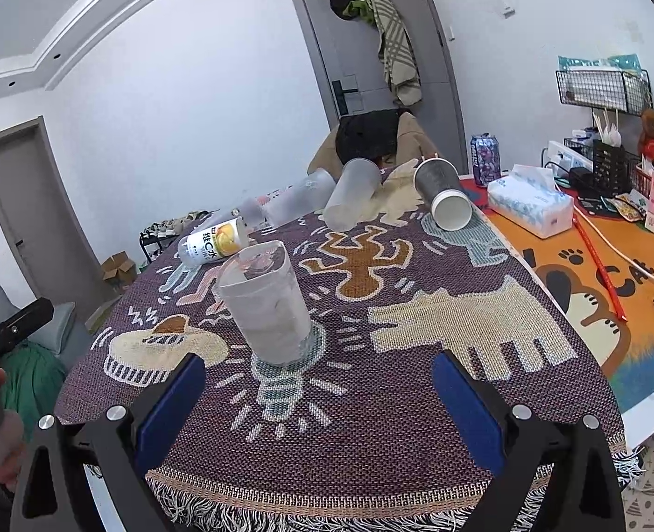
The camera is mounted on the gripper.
> Estimate how far the point at column 83, row 302 lies from the point at column 224, row 147 in the physical scene.
About 198.0 cm.
> farther from camera: the point at column 397, row 361 or the point at column 477, row 478?
The point at column 397, row 361.
> Tell me how far into the scene the point at column 152, row 74 sits, measured from the camera.
About 145.2 cm.
> Could you work out the distance between the point at column 397, row 361 and the point at column 152, row 74?
About 233.1 cm.
> Depth-wise, which is further back, the point at column 190, row 422 or the point at column 224, row 147?
The point at column 224, row 147.
> Work out how far the point at column 557, row 294 is from the camera's viewpoint.
About 24.4 cm.
> Find the real distance, not the image one, between the point at column 190, row 422 and the point at column 477, row 478.
About 24.4 cm.
> What is the depth value of the point at column 83, row 302?
About 196.6 cm.
